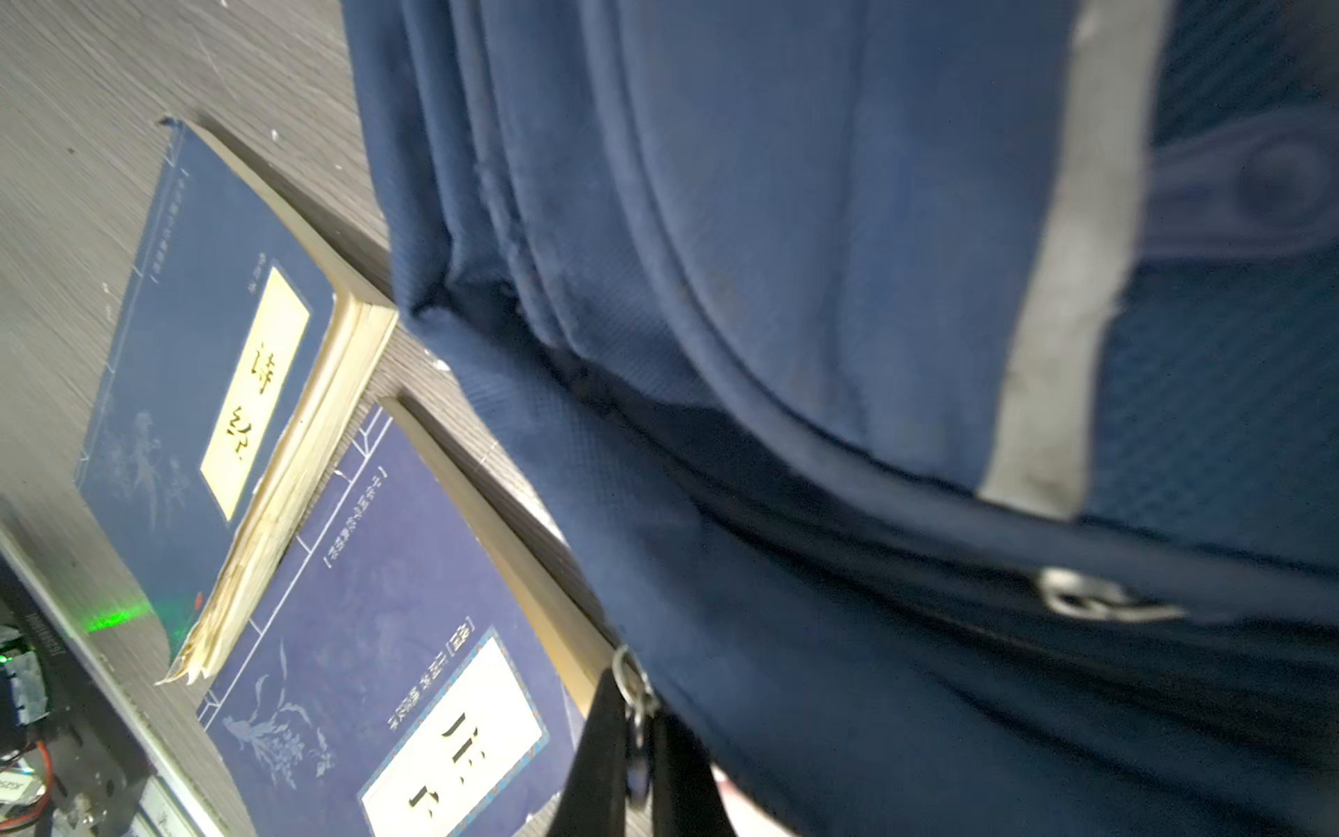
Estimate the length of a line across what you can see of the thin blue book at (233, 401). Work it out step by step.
Actual span ≈ 19.3 cm
Opposite edges: (170, 650), (285, 203)
Span in pixels = sqrt((285 - 170)^2 + (650 - 203)^2) = 462 px
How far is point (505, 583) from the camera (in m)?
0.145
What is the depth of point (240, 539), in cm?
18.2
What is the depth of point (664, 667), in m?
0.094
